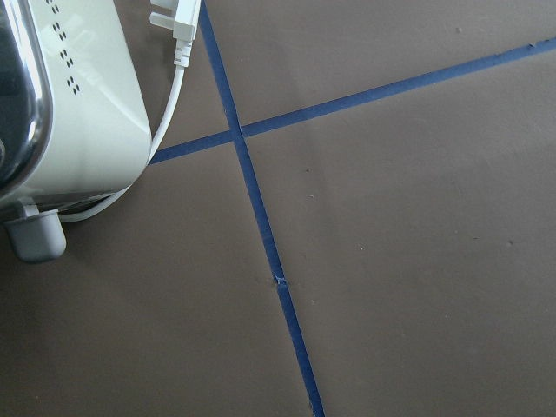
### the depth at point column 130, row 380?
About 35.5 cm from the camera.

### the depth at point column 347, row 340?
About 35.7 cm from the camera.

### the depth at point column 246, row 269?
About 35.0 cm from the camera.

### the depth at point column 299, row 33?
About 33.7 cm from the camera.

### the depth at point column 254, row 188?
About 34.7 cm from the camera.

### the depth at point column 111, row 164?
About 25.5 cm from the camera.

